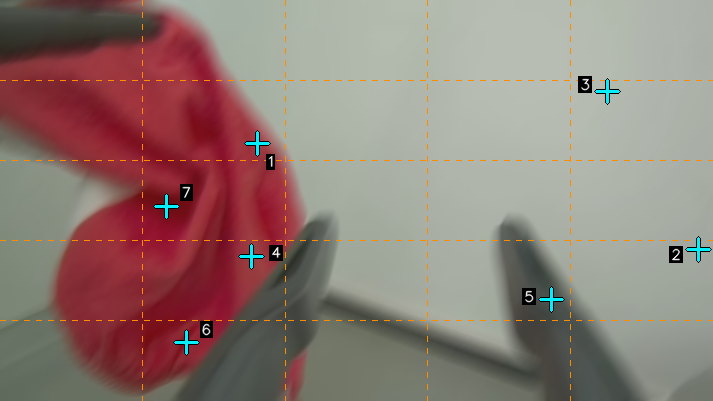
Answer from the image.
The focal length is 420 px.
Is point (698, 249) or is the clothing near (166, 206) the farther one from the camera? point (698, 249)
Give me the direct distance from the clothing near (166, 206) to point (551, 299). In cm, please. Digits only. 17.5
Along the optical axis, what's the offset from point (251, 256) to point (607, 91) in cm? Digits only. 32.8
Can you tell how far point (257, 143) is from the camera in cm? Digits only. 23.6
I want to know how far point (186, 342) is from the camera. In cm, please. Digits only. 20.7
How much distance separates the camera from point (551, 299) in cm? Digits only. 7.6
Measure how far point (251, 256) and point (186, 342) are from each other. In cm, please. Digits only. 4.9
